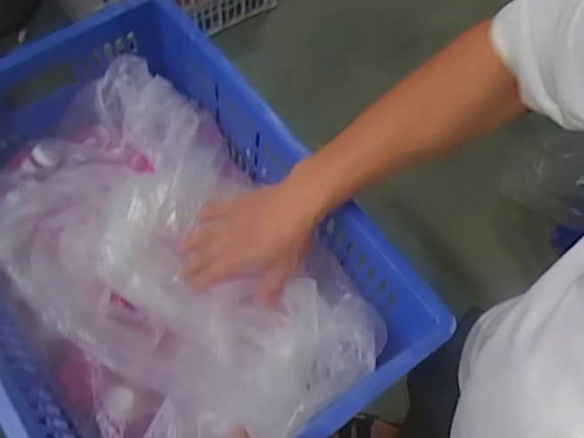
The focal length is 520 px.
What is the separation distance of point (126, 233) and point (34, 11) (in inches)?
62.99

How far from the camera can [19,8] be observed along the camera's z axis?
5.670ft

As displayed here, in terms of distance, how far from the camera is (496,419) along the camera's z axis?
341 mm

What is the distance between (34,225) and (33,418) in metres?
0.217

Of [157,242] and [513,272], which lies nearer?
[157,242]

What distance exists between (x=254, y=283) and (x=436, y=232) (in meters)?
0.977

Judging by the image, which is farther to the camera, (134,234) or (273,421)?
(134,234)

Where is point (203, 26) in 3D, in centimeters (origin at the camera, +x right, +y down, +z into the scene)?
(-28.3, -61.5, 166.2)

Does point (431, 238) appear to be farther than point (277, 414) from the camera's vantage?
Yes

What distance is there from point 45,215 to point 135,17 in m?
0.254

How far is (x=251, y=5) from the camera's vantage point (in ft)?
5.647

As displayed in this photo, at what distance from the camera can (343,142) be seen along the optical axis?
44.3 centimetres

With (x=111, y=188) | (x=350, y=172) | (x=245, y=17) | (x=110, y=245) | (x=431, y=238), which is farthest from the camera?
(x=245, y=17)

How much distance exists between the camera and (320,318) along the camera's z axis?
480 mm

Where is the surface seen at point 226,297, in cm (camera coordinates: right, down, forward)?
(-7.2, 8.7, 56.1)

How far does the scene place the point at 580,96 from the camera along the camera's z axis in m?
0.321

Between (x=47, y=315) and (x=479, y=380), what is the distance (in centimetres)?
41.3

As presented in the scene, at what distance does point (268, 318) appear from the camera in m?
0.573

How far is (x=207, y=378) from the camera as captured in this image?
51.3 cm

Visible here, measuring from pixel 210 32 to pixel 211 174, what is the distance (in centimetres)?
128.2

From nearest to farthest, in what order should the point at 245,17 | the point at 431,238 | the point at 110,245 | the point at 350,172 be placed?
the point at 350,172 < the point at 110,245 < the point at 431,238 < the point at 245,17

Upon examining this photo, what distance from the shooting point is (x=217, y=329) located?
553 millimetres

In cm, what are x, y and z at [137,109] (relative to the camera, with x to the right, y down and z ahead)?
(-16.8, -11.9, 55.8)
